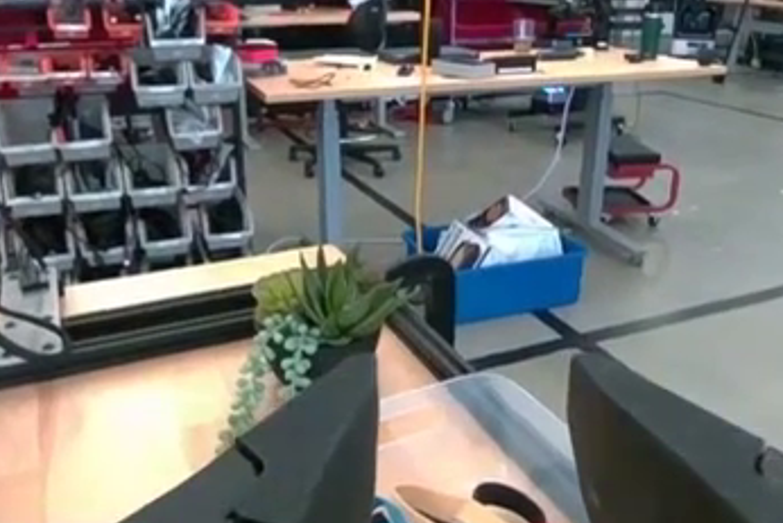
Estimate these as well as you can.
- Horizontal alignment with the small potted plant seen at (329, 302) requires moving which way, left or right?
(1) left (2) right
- 1
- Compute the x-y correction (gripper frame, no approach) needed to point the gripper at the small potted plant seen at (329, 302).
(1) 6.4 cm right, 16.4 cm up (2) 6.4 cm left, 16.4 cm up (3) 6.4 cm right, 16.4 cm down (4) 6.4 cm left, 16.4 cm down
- 4
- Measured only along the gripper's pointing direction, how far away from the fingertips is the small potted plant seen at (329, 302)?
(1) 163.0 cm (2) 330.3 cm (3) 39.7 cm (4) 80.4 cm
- 3
